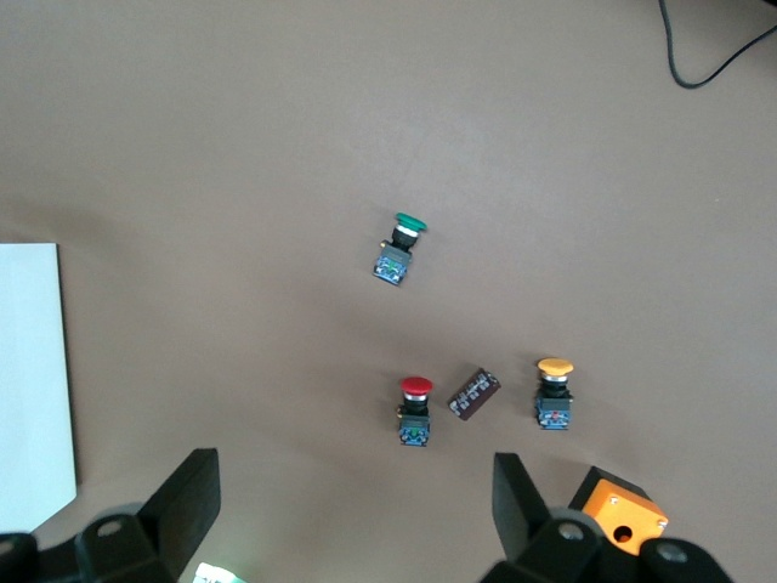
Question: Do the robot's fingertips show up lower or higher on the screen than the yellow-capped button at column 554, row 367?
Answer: In the photo, the robot's fingertips appear lower than the yellow-capped button at column 554, row 367.

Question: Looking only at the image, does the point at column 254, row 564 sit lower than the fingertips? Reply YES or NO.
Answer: YES.

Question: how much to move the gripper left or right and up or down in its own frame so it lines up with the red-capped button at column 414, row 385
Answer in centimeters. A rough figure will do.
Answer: The in-plane displacement from the gripper axis to the red-capped button at column 414, row 385 amounts to 4 centimeters right and 10 centimeters down.

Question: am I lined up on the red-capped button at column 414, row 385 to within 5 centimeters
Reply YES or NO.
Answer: NO.

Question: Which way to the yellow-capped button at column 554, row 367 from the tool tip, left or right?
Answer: Hmm, right.

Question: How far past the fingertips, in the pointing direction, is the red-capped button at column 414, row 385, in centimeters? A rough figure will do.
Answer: Estimated 39 centimeters.

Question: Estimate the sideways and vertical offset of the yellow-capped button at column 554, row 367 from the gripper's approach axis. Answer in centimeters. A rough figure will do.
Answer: Move the gripper 20 centimeters right and 7 centimeters down.

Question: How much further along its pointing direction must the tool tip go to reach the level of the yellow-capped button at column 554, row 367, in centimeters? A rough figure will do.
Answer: Approx. 37 centimeters.

